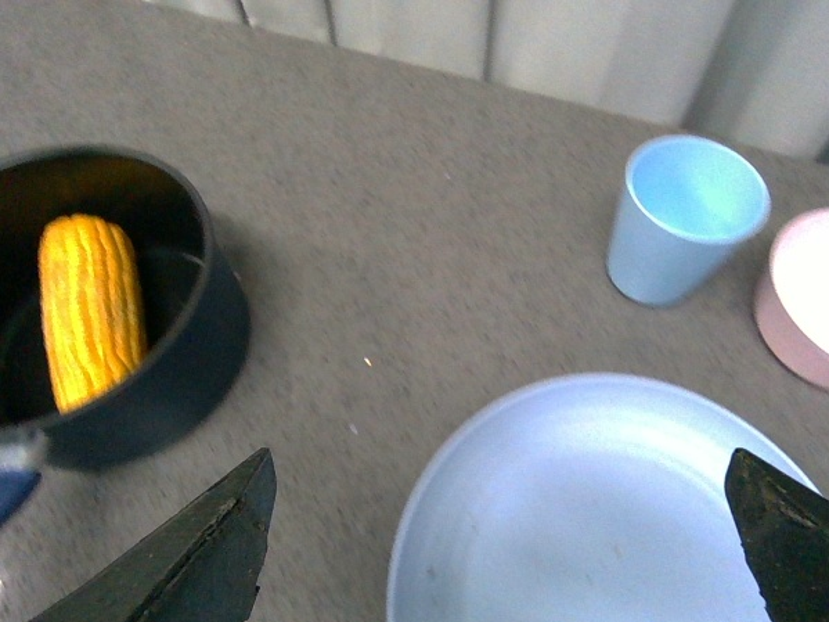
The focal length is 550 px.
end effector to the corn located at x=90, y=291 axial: 0.201 metres
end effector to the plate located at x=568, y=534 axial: 0.119 metres
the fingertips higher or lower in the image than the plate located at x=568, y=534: higher
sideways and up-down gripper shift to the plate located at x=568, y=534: 0.056 metres right and 0.158 metres down
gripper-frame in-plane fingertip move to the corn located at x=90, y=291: 0.206 metres left and 0.060 metres down
